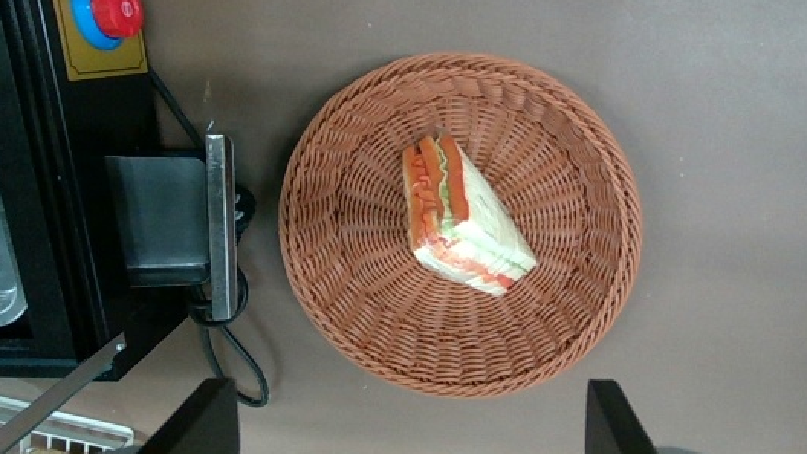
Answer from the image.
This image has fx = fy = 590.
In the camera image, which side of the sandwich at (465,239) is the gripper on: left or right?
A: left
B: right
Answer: A
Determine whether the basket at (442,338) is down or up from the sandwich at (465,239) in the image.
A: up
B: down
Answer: B
